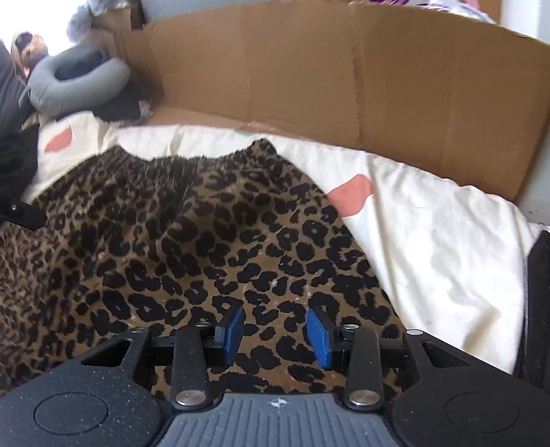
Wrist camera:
Operator: How far from the camera would you say the spot at pixel <405, 87> is, in centimetres?
Robot: 28 centimetres.
Operator: Would the grey neck pillow at <77, 79> be more than 30 centimetres from the camera in this shot? Answer yes or no.
Robot: Yes.
Operator: Under 80 centimetres from the camera, the spot at pixel <170, 43>? Answer yes or no.
Robot: Yes.
